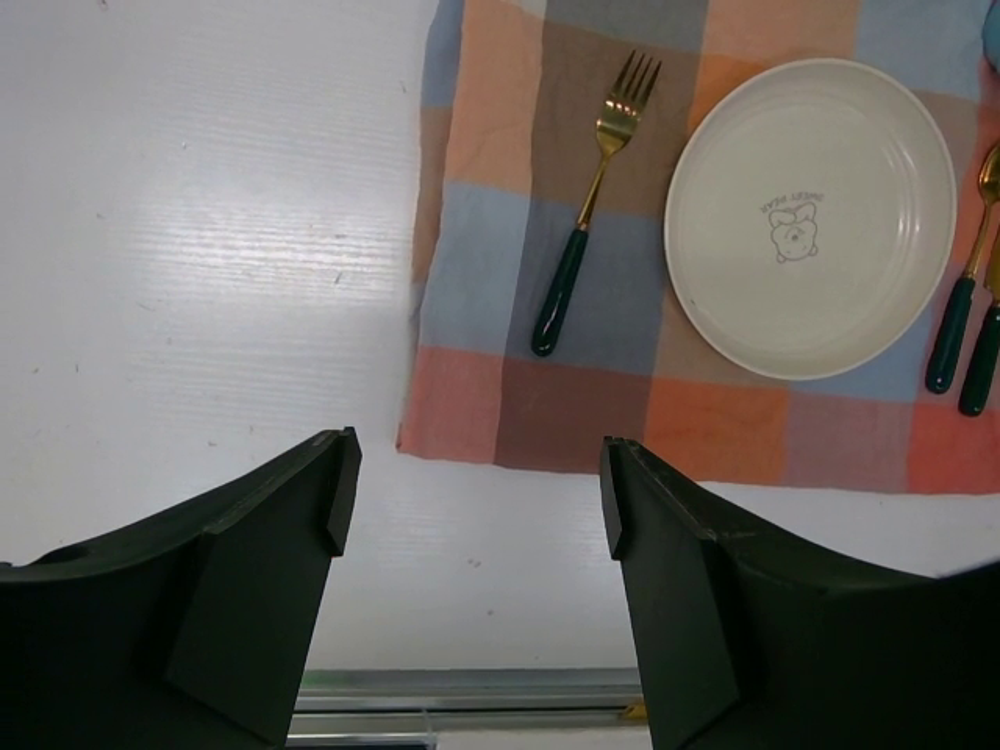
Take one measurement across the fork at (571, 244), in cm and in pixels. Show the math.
Real size ≈ 19.3 cm
Edges: (532, 349), (644, 54)
Size in the image = √((644 - 532)² + (349 - 54)²) = 316 px
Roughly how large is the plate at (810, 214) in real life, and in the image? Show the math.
Real size ≈ 20.0 cm
Edges: (810, 61), (810, 378)
Size in the image = 378 - 61 = 317 px
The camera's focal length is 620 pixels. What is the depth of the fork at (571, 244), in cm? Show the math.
Depth = focal length · real size / size in the image = 620 · 19.3 / 316 = 37.9 cm
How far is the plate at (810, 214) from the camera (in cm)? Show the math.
Depth = focal length · real size / size in the image = 620 · 20.0 / 317 = 39.1 cm
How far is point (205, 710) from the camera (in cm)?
8.2
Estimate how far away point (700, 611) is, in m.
0.08
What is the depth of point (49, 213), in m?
0.35
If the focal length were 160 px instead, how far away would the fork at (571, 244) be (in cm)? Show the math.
Depth = focal length · real size / size in the image = 160 · 19.3 / 316 = 9.8 cm
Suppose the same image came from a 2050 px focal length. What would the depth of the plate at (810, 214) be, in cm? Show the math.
Depth = focal length · real size / size in the image = 2050 · 20.0 / 317 = 129.3 cm
